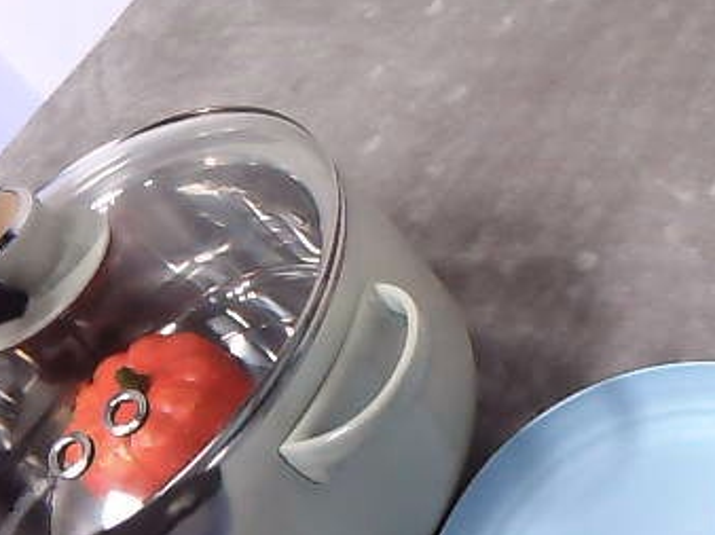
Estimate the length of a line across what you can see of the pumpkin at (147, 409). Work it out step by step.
Physical size ≈ 7.8 cm
Endpoints: (80, 477), (215, 342)
Apparent size = sqrt((215 - 80)^2 + (477 - 342)^2) = 191 px
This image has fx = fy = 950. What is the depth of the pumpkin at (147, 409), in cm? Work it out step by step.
Depth = focal length * physical size / apparent size = 950 * 7.8 / 191 = 38.8 cm
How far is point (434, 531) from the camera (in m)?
0.389
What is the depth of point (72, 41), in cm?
131.1
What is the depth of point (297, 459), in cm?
32.1
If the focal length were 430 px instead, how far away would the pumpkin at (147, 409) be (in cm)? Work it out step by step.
Depth = focal length * physical size / apparent size = 430 * 7.8 / 191 = 17.6 cm
